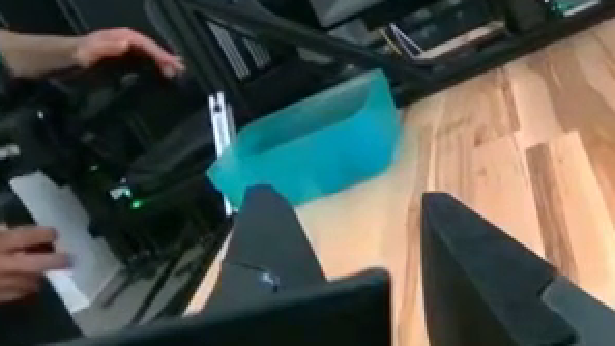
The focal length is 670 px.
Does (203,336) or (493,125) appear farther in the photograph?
(493,125)

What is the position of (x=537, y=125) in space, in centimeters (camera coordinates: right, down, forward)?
(19.8, -4.1, 56.2)

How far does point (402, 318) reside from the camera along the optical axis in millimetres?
431

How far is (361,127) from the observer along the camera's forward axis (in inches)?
24.55

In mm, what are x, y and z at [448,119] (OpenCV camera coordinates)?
(145, -55, 678)

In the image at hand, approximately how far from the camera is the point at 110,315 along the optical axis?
3.06 meters

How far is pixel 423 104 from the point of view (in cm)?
75.2

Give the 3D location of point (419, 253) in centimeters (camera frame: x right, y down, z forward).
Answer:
(8.1, 5.7, 48.7)

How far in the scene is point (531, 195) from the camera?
47.3 centimetres

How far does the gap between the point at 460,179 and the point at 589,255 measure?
0.17 meters

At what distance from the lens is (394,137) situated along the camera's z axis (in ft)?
2.25

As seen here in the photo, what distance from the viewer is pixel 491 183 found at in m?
0.52

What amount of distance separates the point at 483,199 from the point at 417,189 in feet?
0.27

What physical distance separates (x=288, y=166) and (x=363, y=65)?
0.579ft

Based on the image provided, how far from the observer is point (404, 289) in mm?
458

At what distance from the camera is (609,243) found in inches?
15.19

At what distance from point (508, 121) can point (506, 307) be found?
1.810 ft

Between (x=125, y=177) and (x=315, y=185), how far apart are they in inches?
15.71
